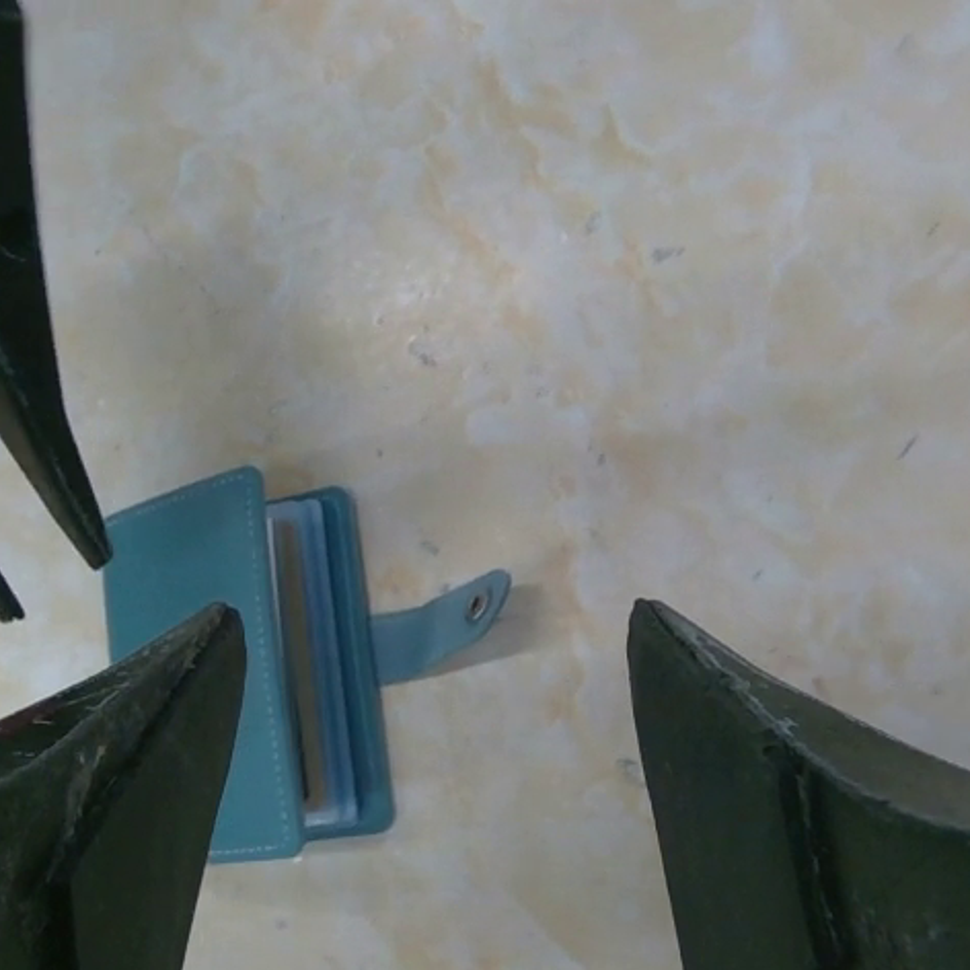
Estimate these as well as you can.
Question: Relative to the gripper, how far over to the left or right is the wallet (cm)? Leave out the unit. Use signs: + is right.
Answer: -6.5

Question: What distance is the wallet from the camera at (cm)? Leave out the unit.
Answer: 24.8

